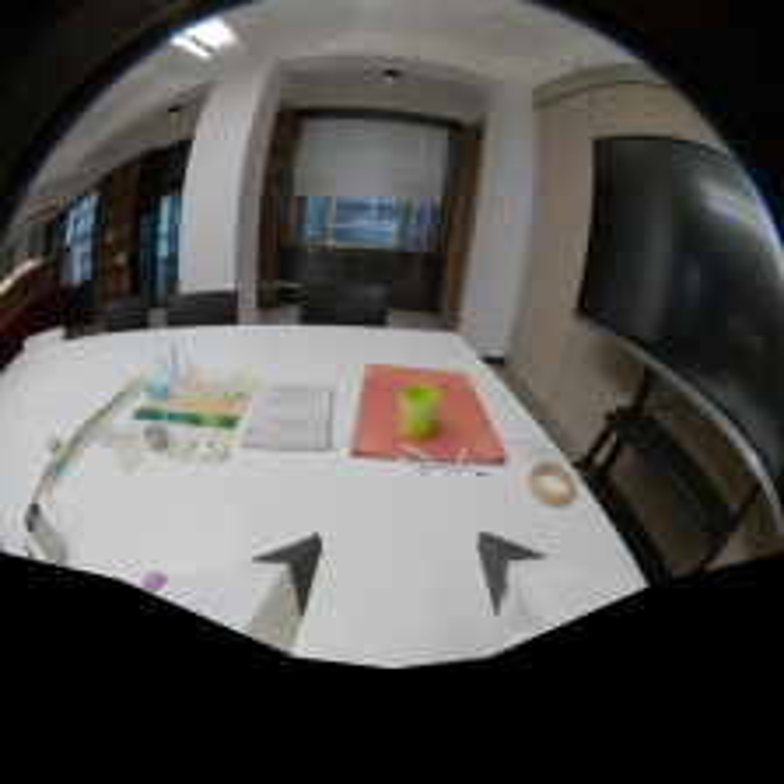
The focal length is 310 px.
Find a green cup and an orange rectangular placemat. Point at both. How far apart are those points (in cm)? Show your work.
Green cup: pixel (411, 411), depth ~ 54.8 cm
Orange rectangular placemat: pixel (460, 421), depth ~ 65.2 cm
Difference across the image ~ 11.7 cm
Depth difference = 65.2 - 54.8 = 10.4 cm
Straight-line distance = sqrt(difference across the image**2 + depth difference**2) = sqrt(11.7**2 + 10.4**2) = 15.7 cm
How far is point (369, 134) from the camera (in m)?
3.285
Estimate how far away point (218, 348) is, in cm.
92.5
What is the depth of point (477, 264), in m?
2.858
